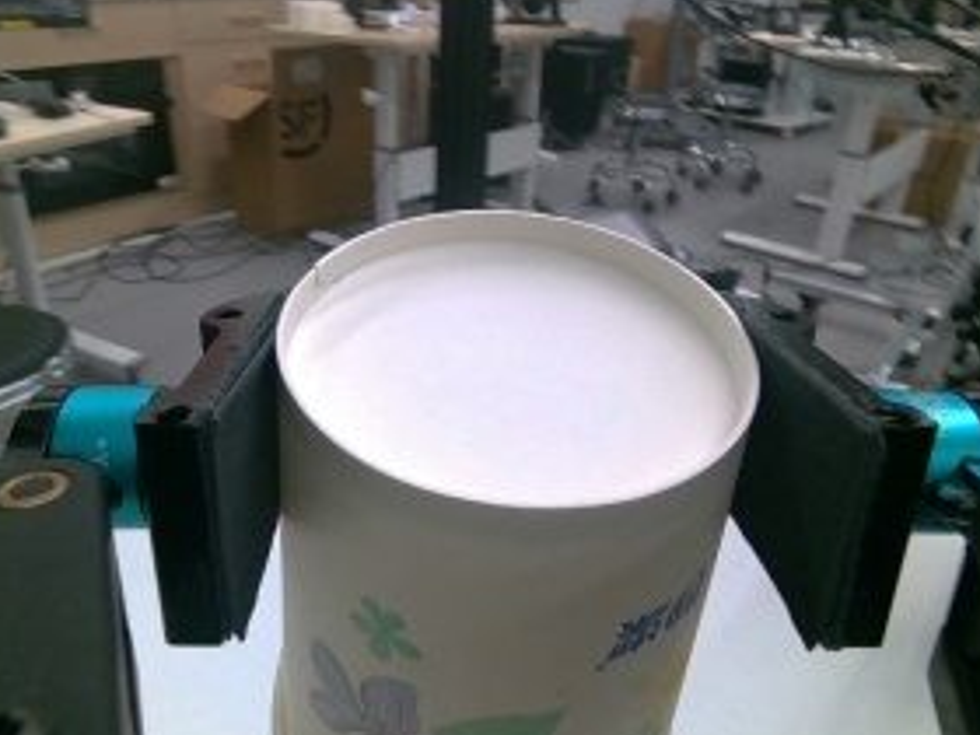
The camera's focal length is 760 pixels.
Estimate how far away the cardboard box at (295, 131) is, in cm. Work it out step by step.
Physical size ≈ 62.1 cm
Endpoints: (278, 49), (316, 227)
Size in pixels = √((316 - 278)² + (227 - 49)²) = 182 px
Depth = focal length · physical size / size in pixels = 760 · 62.1 / 182 = 259.3 cm
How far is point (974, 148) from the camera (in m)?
2.826
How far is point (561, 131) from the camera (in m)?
4.208
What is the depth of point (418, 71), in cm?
245.3
